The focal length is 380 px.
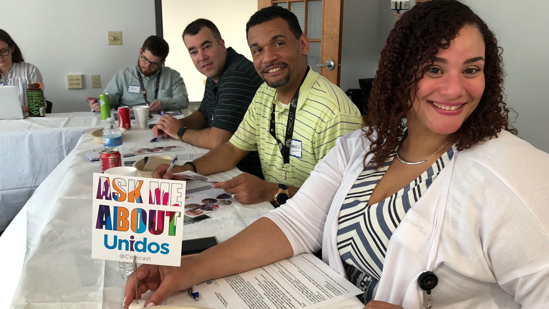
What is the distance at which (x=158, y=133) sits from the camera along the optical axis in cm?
213

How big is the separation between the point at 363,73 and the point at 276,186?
12.0ft

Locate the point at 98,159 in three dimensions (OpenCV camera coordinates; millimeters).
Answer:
(-769, 22, 1649)

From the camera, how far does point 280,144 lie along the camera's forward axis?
1.58 meters

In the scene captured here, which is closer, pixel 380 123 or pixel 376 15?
pixel 380 123

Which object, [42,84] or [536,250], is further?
[42,84]

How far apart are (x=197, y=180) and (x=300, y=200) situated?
518mm

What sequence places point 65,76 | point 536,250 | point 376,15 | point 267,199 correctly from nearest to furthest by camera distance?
point 536,250
point 267,199
point 65,76
point 376,15

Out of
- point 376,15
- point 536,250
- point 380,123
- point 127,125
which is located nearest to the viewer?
point 536,250

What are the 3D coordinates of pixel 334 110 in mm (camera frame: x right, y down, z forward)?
(222, -161, 1396)

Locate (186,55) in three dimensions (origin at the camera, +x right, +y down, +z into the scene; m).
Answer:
(-1.21, -1.35, 5.19)

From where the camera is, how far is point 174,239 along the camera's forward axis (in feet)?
2.20

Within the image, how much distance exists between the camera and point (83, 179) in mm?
1396

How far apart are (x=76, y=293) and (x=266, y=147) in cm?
102

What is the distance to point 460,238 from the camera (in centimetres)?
71

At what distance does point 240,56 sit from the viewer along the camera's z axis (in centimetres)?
228

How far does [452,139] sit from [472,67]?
0.52 ft

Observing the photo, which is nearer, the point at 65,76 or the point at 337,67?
the point at 337,67

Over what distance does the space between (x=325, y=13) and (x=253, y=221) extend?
228cm

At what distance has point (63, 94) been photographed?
3914 millimetres

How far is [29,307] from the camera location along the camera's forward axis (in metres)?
0.70

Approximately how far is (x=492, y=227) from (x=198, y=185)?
95 cm

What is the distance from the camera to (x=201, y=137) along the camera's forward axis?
1.95m
